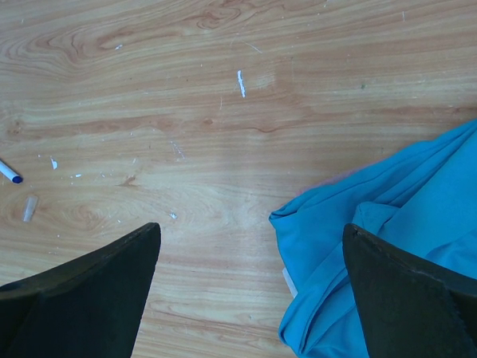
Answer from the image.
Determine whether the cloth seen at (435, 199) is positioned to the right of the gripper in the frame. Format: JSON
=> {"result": true}
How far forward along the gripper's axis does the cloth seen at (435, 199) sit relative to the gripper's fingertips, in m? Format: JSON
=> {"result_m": 0.039}
